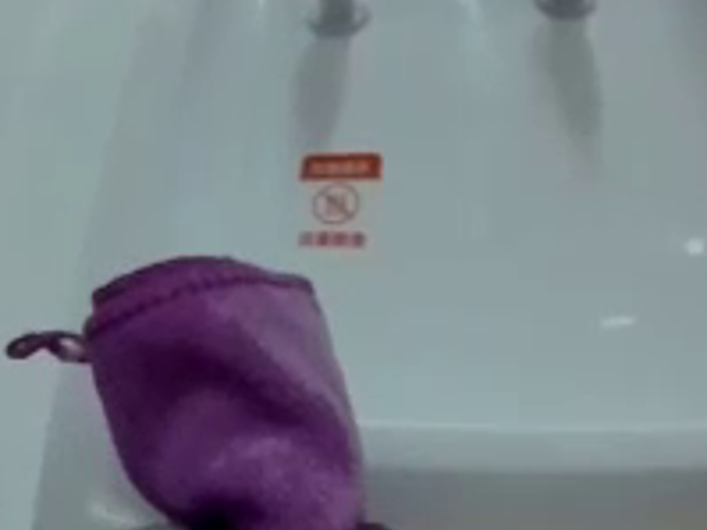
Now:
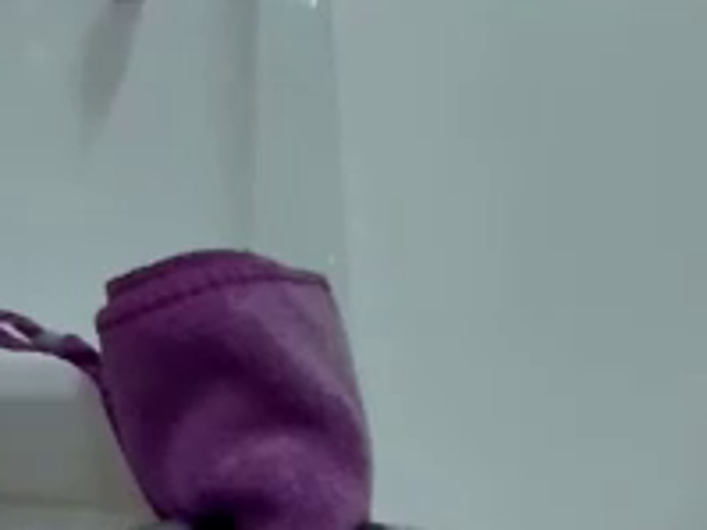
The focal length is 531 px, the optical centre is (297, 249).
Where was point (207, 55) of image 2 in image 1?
[681, 89]
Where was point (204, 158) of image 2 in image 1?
out of view
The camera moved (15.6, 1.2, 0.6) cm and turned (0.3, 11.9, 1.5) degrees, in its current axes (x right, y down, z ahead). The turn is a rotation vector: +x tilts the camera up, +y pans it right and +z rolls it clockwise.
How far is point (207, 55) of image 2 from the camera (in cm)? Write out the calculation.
Same point in image 1: (681, 89)
Lens distortion: too large to triangulate
Estimated depth ≈ 21.7 cm
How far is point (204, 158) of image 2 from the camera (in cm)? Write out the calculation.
Same point in image 1: out of view, so can't triangulate
Estimated depth ≈ 19.5 cm
